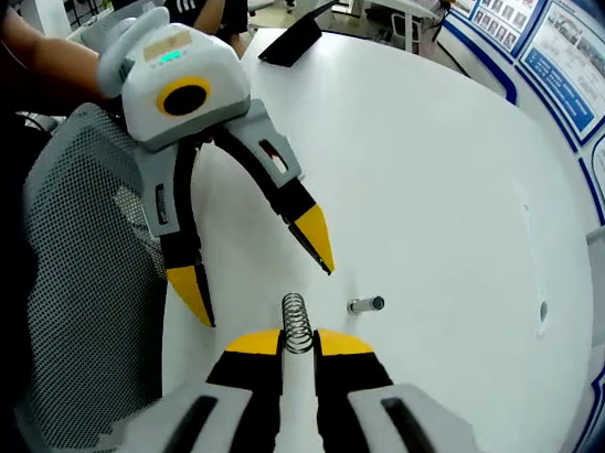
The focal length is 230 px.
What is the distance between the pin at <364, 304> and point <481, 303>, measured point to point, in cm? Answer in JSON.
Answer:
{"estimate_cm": 20.0}
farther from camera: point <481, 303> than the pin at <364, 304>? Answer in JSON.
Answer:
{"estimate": true}
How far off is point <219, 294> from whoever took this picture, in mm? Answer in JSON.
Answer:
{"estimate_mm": 213}
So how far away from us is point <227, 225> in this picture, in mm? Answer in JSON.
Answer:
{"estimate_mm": 240}
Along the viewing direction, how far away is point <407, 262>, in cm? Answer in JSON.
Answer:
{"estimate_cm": 24.5}
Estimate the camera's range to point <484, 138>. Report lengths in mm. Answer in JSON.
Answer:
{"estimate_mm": 362}
